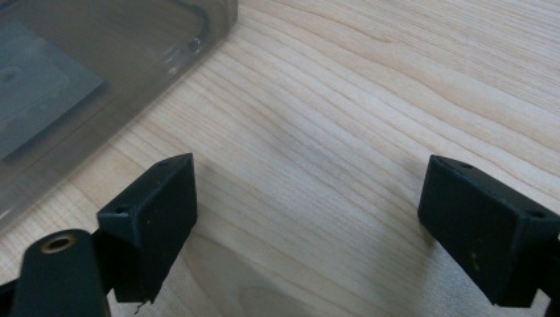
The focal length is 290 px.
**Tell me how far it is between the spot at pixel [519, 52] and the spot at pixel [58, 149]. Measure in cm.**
21.1

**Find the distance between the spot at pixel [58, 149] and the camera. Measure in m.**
0.112

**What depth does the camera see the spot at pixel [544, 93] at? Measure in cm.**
12.6

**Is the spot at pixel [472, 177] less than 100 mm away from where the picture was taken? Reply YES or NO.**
YES

